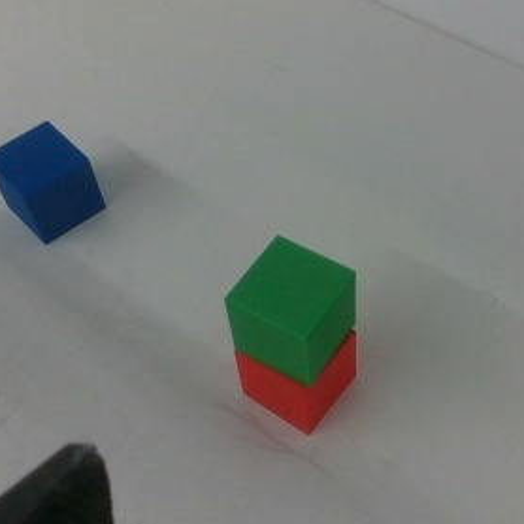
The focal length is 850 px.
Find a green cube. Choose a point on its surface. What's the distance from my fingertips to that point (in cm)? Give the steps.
Where the fingertips would meet: at (371, 501), depth ≈ 11.9 cm
Green cube: at (293, 310), depth ≈ 43.1 cm
Ahead = object depth - fingertip depth = 43.1 - 11.9 = 31.2 cm
Right of the fingertips ≈ -2.2 cm
Down from the fingertips ≈ -1.3 cm
Distance = √(ahead² + right² + down²) = √(31.2² + (-2.2)² + (-1.3)²) = 31.3 cm
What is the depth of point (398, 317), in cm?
54.9
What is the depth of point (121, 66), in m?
0.690
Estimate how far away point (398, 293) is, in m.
0.560
